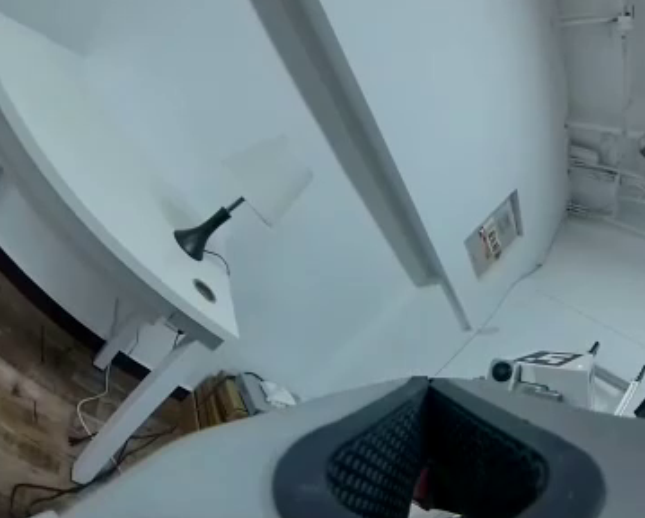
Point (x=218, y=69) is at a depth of 0.84 m.
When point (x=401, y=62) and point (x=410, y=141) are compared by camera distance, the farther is point (x=410, y=141).
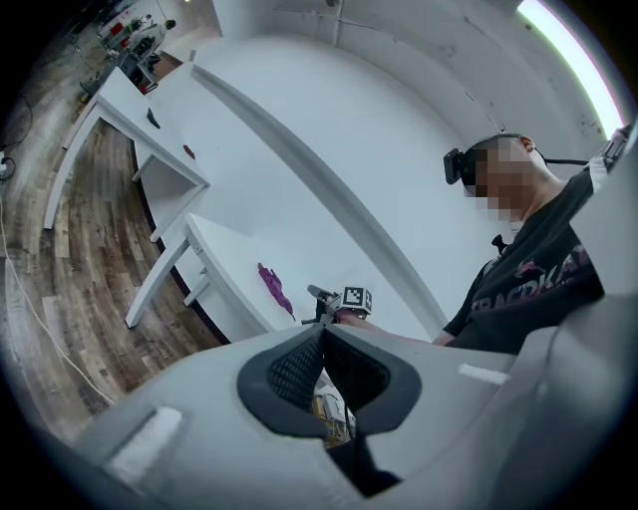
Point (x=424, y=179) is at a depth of 1.00 m.
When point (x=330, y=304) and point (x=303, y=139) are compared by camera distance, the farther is point (x=303, y=139).
